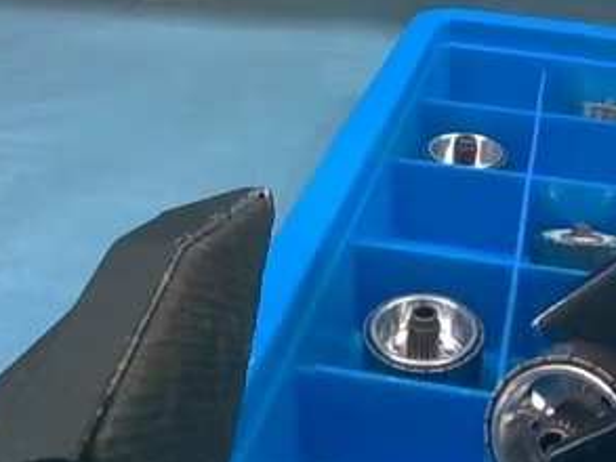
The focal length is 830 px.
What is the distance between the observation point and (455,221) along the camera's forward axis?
0.295 m

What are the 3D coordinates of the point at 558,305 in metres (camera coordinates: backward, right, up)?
(-0.212, 0.065, -0.020)

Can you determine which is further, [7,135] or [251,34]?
[251,34]

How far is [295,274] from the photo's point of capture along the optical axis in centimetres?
21.7

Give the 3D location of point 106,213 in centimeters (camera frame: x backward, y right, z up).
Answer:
(-33.8, -7.7, 0.8)

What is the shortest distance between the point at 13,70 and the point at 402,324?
0.313 metres

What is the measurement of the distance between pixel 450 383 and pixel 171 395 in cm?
15.5

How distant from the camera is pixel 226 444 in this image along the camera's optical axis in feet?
0.296

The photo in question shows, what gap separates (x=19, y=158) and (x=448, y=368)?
0.236 m

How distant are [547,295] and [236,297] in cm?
16.4

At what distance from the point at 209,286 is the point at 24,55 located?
44.0 cm

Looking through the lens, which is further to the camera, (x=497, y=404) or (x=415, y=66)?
(x=415, y=66)

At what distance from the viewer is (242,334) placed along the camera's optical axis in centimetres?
9.5

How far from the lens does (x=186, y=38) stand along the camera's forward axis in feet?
1.661

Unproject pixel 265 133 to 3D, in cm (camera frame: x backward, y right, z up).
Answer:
(-39.7, -1.9, 4.6)

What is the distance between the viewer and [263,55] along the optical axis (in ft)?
1.582

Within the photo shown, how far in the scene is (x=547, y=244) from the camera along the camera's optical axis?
0.270 meters

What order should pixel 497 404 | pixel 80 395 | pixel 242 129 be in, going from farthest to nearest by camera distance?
pixel 242 129 > pixel 497 404 > pixel 80 395

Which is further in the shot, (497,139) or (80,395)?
(497,139)

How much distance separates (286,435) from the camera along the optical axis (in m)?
0.206

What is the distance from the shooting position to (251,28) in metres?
0.521

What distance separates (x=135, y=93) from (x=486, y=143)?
0.654 feet

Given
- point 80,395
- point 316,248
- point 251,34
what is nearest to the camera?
point 80,395
